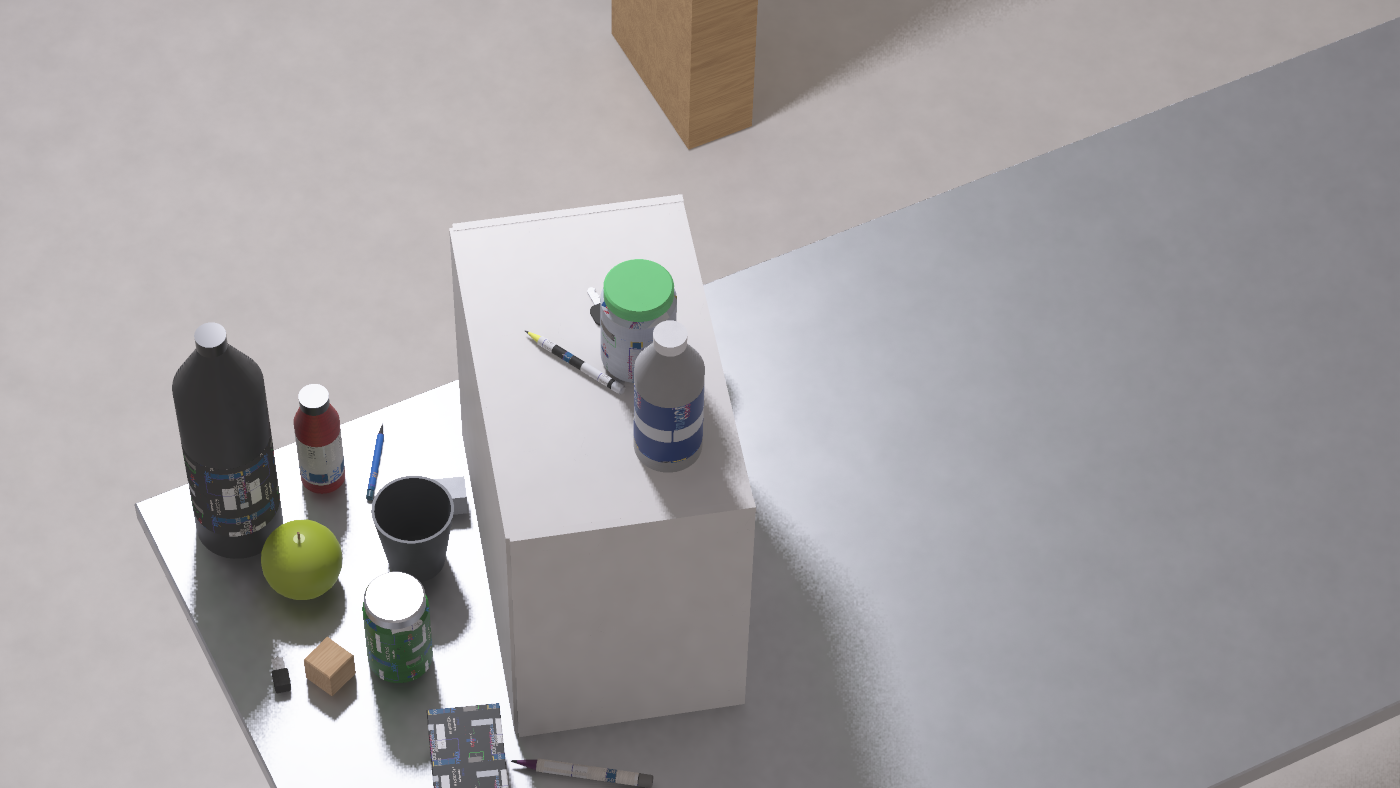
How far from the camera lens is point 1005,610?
338.6 centimetres

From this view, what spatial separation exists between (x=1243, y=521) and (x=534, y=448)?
0.80 m

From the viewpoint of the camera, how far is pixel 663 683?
3.26 meters

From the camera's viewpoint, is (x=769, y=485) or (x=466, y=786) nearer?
(x=466, y=786)

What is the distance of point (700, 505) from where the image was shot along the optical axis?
304.5cm

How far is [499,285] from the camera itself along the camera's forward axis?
3.19 m

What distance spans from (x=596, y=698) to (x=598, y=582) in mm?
201

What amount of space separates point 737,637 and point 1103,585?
0.42 metres

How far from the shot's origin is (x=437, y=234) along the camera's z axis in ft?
15.76

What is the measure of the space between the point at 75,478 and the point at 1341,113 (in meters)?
1.78

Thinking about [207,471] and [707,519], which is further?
[207,471]

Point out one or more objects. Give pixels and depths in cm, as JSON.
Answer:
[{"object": "plug", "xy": [280, 676], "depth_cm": 330.7}]

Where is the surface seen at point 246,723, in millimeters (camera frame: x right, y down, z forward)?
(-441, 320, 3290)

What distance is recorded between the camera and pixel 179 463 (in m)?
4.56

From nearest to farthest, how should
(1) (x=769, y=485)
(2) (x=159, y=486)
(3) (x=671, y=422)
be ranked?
(3) (x=671, y=422)
(1) (x=769, y=485)
(2) (x=159, y=486)

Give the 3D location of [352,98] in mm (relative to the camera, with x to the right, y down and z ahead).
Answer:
(-509, -433, 4956)

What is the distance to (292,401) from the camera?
462.4cm

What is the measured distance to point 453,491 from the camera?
11.236ft
